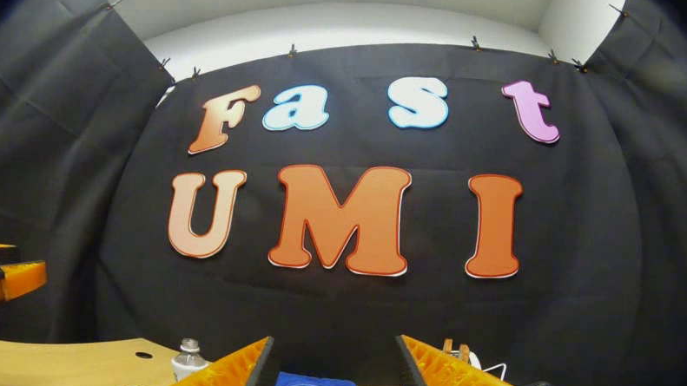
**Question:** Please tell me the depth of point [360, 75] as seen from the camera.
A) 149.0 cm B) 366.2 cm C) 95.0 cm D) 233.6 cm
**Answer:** C) 95.0 cm

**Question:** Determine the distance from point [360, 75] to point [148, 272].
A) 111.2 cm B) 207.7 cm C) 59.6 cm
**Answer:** A) 111.2 cm

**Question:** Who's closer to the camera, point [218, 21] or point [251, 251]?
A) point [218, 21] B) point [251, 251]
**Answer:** B) point [251, 251]

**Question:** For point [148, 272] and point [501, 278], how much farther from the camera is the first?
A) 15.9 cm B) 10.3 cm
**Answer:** A) 15.9 cm

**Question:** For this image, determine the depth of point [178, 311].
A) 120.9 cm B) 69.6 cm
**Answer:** B) 69.6 cm

